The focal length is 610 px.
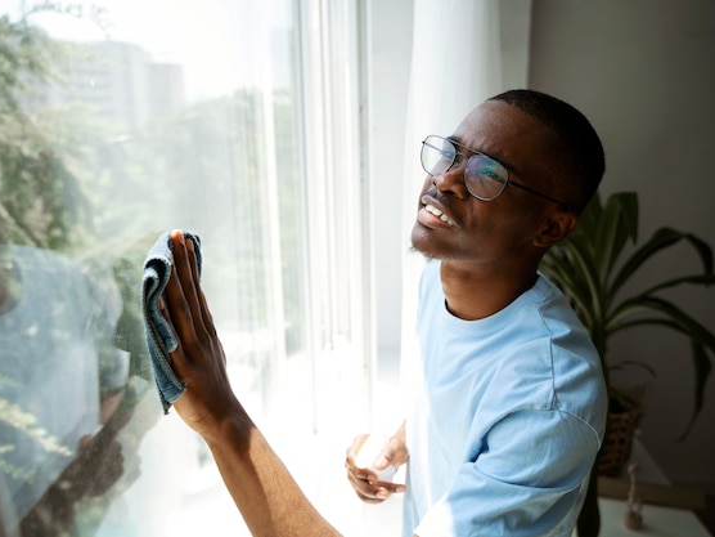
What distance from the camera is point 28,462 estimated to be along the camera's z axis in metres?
0.49

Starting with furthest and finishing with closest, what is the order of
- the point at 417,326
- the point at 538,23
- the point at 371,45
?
the point at 538,23 → the point at 371,45 → the point at 417,326

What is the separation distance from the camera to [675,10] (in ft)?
6.56

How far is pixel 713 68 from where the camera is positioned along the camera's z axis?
80.9 inches

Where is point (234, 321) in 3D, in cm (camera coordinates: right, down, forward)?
(-21, 9, 106)

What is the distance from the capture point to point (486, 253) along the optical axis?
3.05ft

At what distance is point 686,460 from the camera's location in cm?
244

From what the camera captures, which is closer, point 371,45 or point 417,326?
point 417,326

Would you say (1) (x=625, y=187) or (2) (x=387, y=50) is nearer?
(2) (x=387, y=50)

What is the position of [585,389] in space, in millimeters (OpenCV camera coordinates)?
(291, 154, 788)

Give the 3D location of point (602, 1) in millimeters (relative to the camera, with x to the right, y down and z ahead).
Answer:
(786, -854, 1985)

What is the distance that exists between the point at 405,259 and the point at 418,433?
1.72 ft

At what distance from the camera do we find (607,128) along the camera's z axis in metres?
2.10

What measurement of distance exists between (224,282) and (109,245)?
1.24ft

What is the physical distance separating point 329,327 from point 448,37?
84 centimetres

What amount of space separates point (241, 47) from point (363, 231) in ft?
2.43

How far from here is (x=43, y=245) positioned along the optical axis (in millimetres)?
498

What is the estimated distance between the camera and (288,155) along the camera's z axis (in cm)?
136

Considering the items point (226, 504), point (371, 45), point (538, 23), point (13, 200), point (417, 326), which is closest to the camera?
point (13, 200)

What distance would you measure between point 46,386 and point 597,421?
0.64m

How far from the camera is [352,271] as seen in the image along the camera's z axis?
1682mm

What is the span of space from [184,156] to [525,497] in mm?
603

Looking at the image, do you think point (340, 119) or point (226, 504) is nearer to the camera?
point (226, 504)
